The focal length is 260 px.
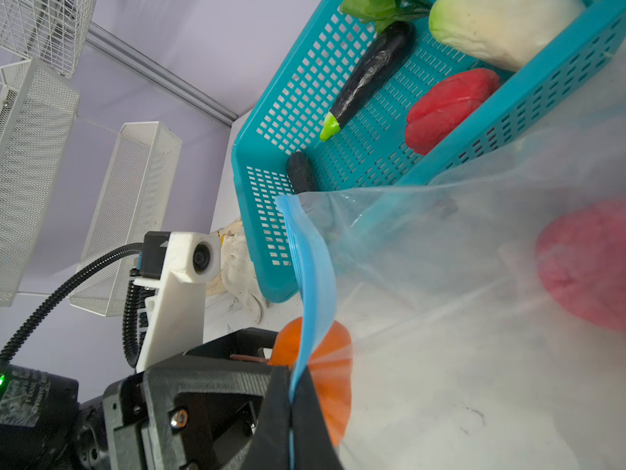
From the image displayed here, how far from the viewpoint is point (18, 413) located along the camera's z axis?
12.9 centimetres

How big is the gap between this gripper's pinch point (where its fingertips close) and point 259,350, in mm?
105

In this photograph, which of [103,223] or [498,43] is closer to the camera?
[498,43]

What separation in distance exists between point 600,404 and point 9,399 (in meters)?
0.34

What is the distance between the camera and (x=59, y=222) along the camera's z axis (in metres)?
0.45

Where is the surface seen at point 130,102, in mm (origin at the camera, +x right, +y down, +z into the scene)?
(-407, -276, 541)

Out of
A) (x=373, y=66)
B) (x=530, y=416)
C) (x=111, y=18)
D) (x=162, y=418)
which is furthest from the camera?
(x=111, y=18)

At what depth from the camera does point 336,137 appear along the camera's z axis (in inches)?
15.26

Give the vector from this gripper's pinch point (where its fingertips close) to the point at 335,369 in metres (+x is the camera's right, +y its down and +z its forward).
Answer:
(0.019, 0.004, 0.017)

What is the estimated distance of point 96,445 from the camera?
0.468ft

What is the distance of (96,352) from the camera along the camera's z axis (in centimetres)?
50.2

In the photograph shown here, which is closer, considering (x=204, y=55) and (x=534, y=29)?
(x=534, y=29)

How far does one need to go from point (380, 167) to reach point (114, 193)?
1.677 ft

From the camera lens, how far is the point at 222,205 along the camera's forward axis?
609 millimetres

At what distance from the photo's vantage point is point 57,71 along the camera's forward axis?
1.138ft

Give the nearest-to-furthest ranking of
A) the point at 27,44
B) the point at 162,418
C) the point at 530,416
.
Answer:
the point at 162,418 → the point at 530,416 → the point at 27,44

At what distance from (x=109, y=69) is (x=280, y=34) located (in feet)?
1.24

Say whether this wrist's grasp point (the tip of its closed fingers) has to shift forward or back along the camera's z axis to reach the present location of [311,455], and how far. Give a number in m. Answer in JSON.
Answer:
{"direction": "back", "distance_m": 0.034}

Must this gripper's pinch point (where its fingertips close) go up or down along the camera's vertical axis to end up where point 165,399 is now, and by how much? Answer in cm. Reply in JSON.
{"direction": "down", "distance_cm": 2.4}

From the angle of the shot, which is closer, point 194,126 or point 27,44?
point 27,44

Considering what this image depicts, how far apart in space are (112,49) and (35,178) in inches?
12.65

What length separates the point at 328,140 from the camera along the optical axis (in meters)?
0.40

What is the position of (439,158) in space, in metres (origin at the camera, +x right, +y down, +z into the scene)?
(0.079, -0.046, 0.175)

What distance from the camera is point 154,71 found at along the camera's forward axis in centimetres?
56.1

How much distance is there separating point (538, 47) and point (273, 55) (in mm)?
439

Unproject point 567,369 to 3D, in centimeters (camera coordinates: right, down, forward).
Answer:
(16.6, 8.3, 19.4)

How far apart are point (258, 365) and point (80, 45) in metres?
0.50
